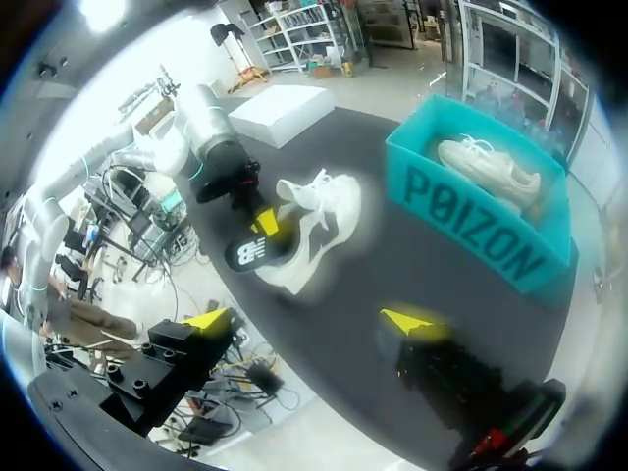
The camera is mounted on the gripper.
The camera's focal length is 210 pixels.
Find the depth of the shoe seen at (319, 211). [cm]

approx. 35.6 cm

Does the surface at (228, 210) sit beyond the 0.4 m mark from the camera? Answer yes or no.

yes

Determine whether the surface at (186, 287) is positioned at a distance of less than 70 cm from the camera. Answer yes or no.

no

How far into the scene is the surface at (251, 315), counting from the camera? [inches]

approx. 16.3 in

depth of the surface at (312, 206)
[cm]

approx. 34.6 cm

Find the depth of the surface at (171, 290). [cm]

approx. 155.8 cm

